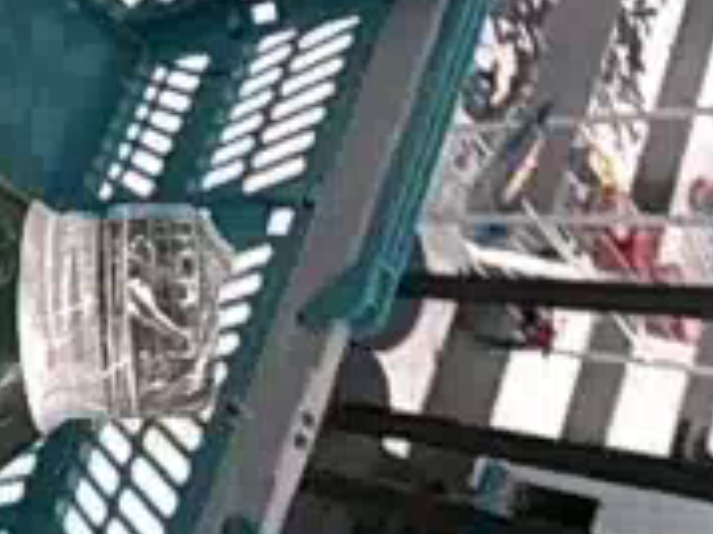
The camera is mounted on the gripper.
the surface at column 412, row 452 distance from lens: 2.2 metres.
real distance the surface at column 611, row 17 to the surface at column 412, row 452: 1.6 metres.
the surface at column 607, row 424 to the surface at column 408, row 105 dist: 2.9 metres.
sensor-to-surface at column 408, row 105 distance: 0.4 metres.
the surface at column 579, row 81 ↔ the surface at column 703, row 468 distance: 1.6 metres.
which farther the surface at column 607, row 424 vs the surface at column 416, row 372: The surface at column 607, row 424.
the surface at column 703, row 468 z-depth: 1.5 metres.
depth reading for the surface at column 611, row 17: 2.9 metres.
